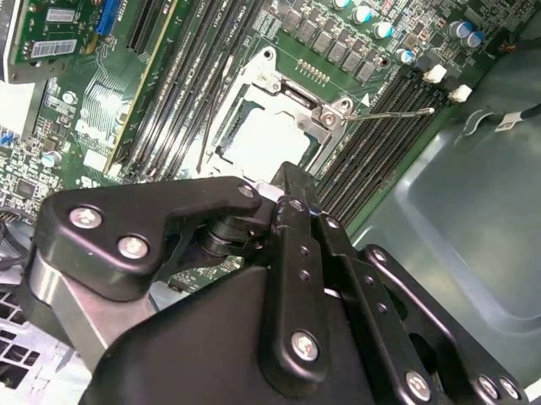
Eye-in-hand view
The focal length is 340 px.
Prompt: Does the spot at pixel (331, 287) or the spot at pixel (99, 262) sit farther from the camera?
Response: spot at pixel (331, 287)

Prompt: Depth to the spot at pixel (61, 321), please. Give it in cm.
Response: 6.8

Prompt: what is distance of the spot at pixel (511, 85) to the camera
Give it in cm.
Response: 18.3

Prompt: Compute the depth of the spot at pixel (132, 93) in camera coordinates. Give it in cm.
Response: 20.7

